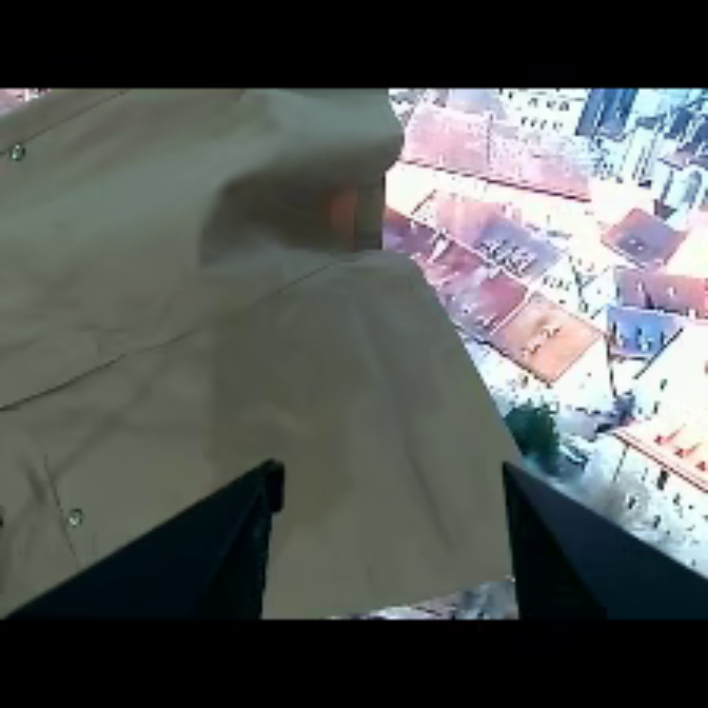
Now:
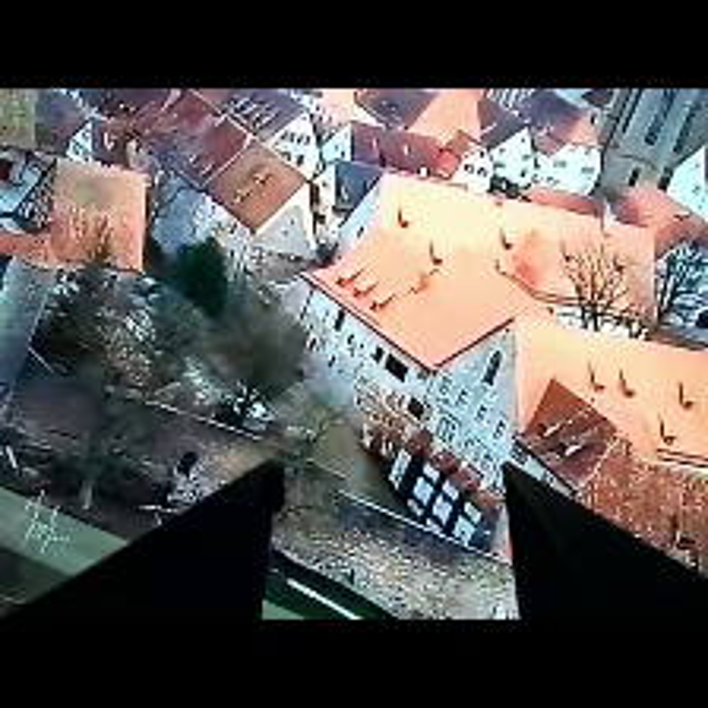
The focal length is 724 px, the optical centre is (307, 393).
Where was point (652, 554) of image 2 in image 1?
on the gripper
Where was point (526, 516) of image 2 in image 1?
on the gripper
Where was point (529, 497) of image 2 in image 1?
on the gripper
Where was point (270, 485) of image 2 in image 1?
on the gripper
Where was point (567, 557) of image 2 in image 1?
on the gripper
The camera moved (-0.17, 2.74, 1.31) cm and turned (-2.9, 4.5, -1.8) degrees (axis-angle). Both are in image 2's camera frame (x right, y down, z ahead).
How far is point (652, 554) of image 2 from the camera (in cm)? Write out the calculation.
In image 1: it moves with the camera, so can't triangulate
Estimated depth ≈ 11.8 cm
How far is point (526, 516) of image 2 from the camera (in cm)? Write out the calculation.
In image 1: it moves with the camera, so can't triangulate
Estimated depth ≈ 14.2 cm
